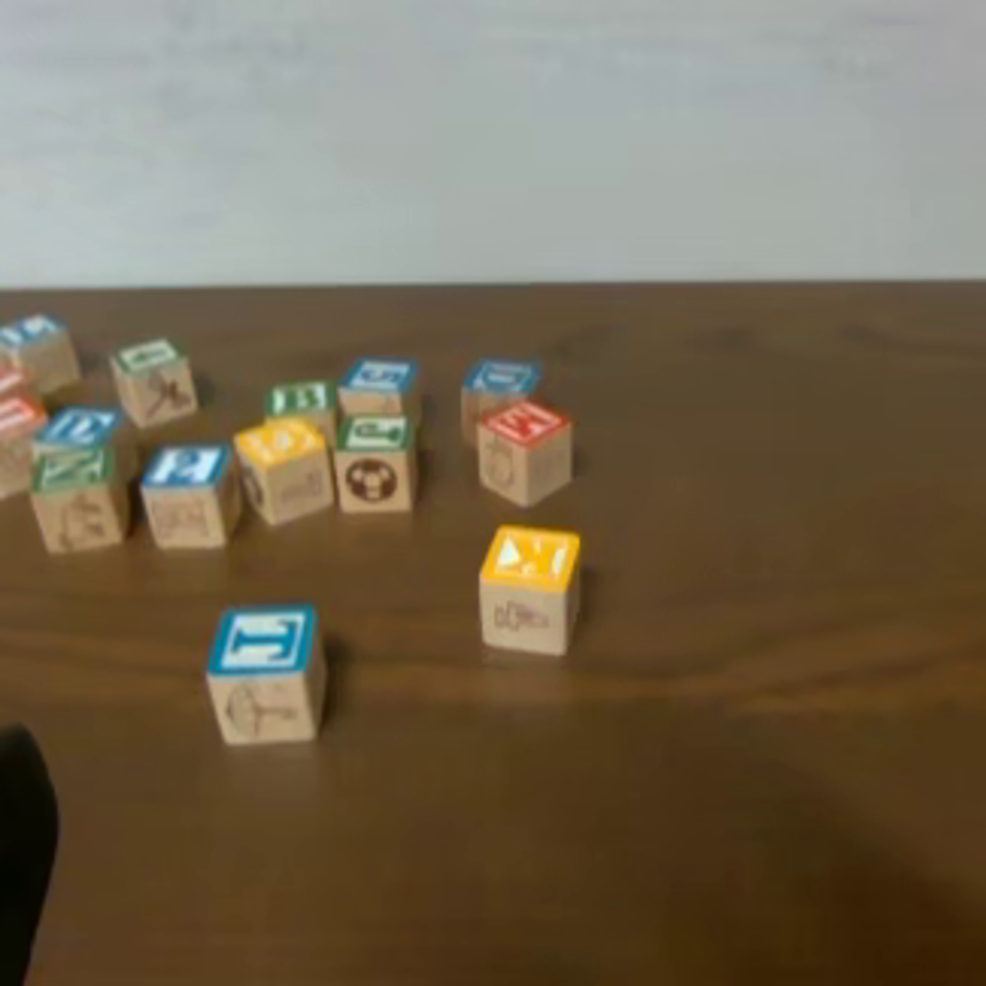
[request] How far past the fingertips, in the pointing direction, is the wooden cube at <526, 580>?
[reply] Around 8.2 inches.
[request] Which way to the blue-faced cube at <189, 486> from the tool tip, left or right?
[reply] Left.
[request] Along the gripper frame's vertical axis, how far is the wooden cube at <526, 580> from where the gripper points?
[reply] Down: 4.3 inches.
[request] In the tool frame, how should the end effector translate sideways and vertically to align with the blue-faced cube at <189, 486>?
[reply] Left: 5.1 inches; down: 4.1 inches.
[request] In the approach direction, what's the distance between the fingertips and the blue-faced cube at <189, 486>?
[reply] Around 10.4 inches.
